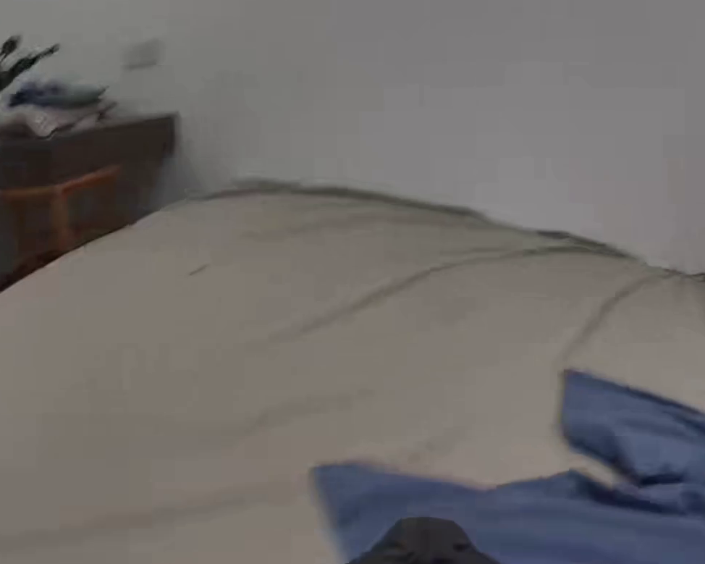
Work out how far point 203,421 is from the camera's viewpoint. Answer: ~385 mm
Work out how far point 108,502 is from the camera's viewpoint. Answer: ~283 mm
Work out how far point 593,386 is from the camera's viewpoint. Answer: ~470 mm
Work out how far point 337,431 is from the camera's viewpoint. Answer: ~385 mm
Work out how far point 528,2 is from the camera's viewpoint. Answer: ~966 mm
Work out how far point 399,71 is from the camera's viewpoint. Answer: ~1160 mm
